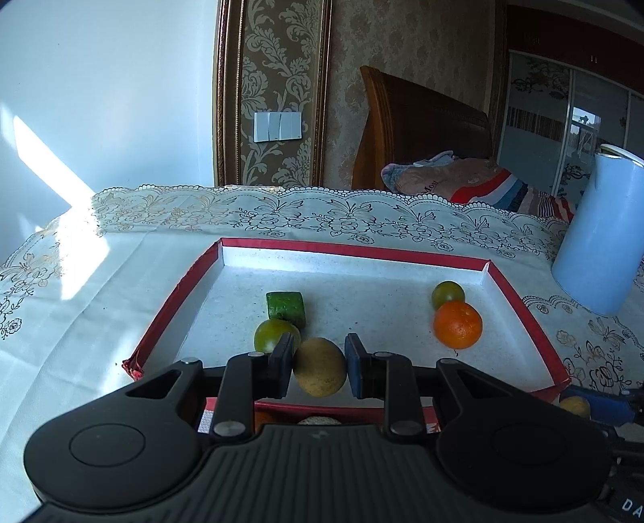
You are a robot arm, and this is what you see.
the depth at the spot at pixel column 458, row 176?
119.7 cm
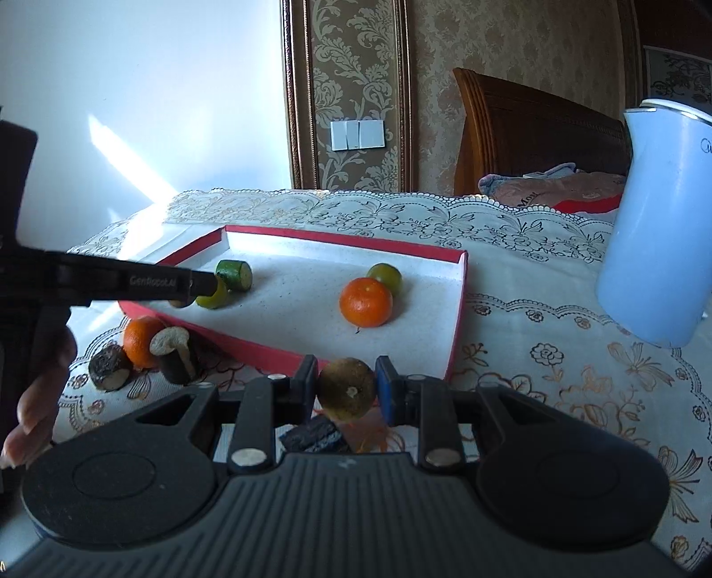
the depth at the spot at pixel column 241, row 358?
23.6 cm
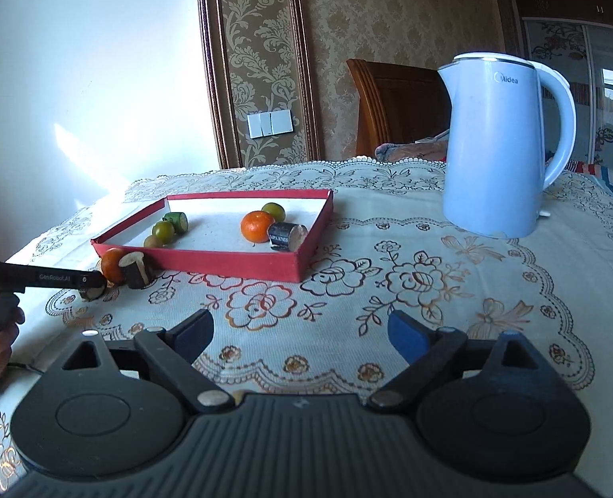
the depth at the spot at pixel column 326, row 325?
23.0 cm
